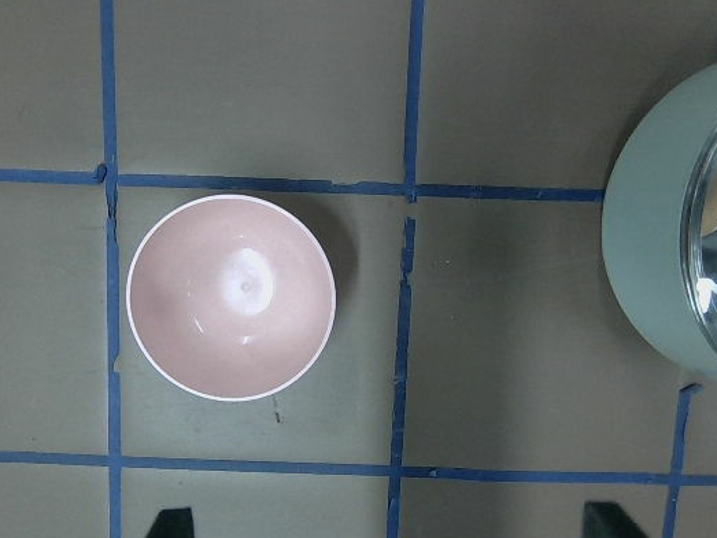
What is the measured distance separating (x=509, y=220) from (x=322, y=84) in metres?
0.181

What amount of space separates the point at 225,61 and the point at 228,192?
0.100 metres

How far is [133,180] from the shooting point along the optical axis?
19.64 inches

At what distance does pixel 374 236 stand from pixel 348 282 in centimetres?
4.2

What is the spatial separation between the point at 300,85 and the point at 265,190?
3.32 inches

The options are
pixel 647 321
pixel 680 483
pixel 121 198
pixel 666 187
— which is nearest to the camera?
pixel 666 187

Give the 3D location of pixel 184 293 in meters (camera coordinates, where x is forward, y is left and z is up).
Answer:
(0.494, 0.137, -0.019)

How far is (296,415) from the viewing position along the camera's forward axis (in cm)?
52.5

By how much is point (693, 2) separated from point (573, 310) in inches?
9.86

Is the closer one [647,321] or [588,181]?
[647,321]

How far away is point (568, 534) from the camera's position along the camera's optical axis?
544mm

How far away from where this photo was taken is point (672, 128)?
43.3cm

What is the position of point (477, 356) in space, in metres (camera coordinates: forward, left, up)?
(0.524, -0.098, -0.072)

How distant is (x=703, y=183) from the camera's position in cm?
39.2

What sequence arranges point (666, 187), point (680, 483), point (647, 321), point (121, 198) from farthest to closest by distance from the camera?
point (680, 483) → point (121, 198) → point (647, 321) → point (666, 187)

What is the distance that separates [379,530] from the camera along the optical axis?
538 millimetres

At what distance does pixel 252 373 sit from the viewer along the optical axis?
47.6 centimetres

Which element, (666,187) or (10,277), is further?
(10,277)

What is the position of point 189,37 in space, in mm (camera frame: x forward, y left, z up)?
(488, 129, 176)

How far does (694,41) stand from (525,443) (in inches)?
13.47

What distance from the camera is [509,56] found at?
0.499 m

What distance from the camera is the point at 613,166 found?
51.1 cm
